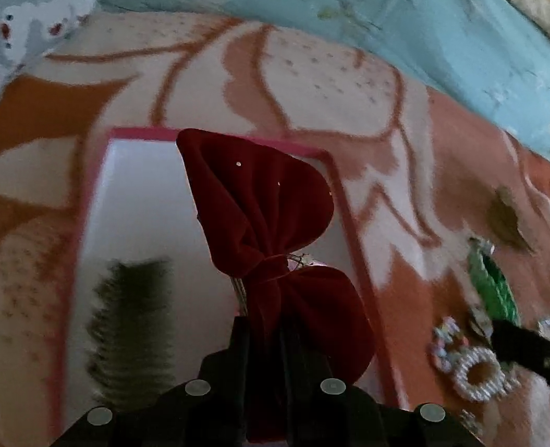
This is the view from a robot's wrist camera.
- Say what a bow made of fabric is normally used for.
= It is normally used as a decoration, such as on hair, clothes or gifts.
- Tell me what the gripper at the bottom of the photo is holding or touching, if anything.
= The gripper appears to be holding or touching the dark red bow.
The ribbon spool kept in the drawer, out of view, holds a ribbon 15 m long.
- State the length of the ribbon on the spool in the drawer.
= The ribbon on the spool is 15 m long.
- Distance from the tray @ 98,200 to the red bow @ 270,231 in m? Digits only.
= 0.201
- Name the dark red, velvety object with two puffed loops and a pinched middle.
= It is a fabric bow.
